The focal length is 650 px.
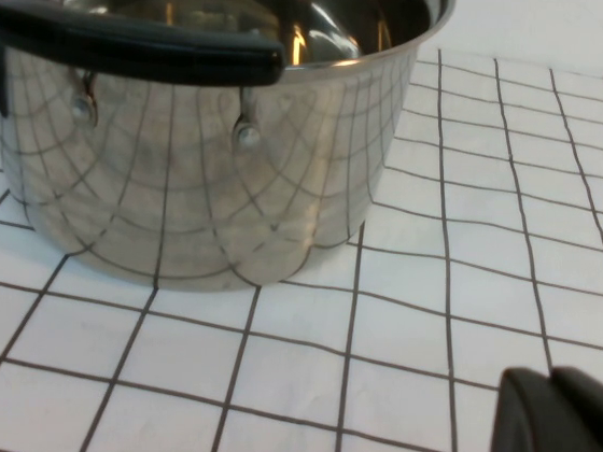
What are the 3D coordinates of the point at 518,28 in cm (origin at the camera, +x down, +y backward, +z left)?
(-15.3, -52.0, -16.8)

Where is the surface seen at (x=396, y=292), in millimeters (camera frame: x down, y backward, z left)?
(34, -333, -48)

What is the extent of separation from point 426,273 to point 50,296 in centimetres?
18.8

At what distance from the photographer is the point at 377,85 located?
0.270m

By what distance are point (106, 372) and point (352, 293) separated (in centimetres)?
12.4

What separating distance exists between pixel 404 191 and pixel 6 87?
0.227 meters

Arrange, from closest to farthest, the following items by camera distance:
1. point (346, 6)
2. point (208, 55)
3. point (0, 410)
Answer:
point (208, 55)
point (0, 410)
point (346, 6)

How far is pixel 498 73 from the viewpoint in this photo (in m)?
0.521

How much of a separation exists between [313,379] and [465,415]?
0.068 m

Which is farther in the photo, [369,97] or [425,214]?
[425,214]

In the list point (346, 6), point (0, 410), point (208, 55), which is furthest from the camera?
point (346, 6)

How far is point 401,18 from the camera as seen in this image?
0.341 metres

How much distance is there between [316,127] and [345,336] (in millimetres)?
102

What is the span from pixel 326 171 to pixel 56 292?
13.6cm

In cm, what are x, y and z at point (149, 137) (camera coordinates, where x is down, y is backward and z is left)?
(-3.4, -24.7, 5.8)

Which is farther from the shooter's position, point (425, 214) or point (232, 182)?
point (425, 214)

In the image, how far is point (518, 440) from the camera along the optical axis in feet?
0.336

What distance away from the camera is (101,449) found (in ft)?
0.812

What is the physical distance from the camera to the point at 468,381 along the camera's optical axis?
300mm

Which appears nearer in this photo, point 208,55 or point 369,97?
point 208,55

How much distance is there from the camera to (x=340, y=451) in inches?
10.35

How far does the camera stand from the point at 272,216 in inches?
11.49

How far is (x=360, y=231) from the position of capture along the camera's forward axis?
362 millimetres
